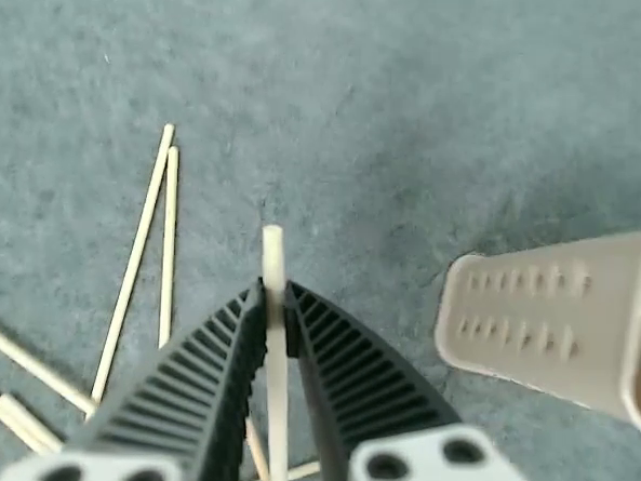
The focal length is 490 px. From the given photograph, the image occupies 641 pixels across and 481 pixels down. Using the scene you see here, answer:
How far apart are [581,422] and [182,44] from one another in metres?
0.32

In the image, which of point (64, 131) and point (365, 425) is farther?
point (64, 131)

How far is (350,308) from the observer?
279 millimetres

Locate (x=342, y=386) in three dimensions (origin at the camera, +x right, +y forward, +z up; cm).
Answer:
(0.4, 9.5, -2.8)

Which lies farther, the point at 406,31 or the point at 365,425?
the point at 406,31

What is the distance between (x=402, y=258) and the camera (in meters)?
0.28

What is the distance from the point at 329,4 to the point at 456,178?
121 mm

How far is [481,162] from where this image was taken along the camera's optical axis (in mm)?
288

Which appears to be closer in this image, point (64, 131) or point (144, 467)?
point (144, 467)

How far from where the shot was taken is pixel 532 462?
0.30 m

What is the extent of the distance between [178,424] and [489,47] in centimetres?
27.6

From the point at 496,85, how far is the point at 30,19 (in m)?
0.25

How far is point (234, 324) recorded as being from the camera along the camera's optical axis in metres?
0.11

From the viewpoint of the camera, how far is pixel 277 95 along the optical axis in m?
0.27

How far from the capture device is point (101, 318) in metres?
0.26

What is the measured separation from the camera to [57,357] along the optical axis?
9.99 inches

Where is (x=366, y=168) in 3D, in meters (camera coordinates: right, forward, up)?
(0.026, 0.277, 0.041)

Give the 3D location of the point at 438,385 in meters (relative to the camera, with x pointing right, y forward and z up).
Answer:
(0.069, 0.291, -0.085)

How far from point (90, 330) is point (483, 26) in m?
0.28

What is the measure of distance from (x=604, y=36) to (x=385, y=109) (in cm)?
14.9

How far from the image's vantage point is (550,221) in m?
0.30
